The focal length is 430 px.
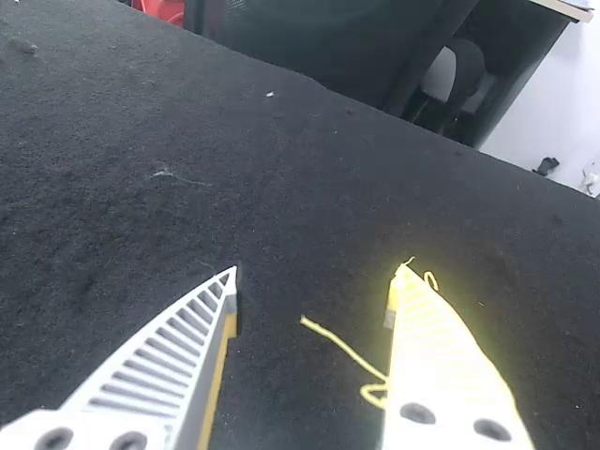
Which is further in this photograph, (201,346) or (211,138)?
(211,138)

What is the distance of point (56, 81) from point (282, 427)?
11.55 inches

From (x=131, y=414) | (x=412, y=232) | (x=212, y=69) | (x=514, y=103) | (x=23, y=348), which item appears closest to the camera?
(x=131, y=414)

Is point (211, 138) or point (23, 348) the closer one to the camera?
point (23, 348)

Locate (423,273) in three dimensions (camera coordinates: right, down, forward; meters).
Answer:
(0.090, 0.035, 0.286)

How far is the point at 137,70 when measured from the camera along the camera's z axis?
14.14 inches

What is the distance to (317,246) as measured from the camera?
0.910 ft

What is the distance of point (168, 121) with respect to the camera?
1.063 ft

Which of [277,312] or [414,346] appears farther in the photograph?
[277,312]

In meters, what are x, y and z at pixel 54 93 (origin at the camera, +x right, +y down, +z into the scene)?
(-0.171, -0.093, 0.313)

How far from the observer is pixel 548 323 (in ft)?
0.931

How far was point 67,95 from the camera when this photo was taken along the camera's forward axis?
0.315 metres

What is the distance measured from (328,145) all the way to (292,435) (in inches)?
9.09

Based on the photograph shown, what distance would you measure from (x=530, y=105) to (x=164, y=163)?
187.4 cm

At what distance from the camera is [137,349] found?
3.81 inches

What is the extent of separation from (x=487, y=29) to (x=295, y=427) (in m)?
1.757

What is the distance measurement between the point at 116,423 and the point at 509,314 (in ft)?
0.898

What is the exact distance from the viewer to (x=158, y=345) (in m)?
0.099

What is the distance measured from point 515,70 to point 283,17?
4.392 ft

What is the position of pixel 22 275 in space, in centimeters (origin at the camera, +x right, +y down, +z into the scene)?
(-13.1, 2.7, 21.1)

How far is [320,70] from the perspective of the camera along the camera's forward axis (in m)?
0.710

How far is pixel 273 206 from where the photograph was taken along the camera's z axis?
0.291 m

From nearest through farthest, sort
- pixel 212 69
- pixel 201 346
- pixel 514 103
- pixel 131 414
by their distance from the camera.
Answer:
1. pixel 131 414
2. pixel 201 346
3. pixel 212 69
4. pixel 514 103
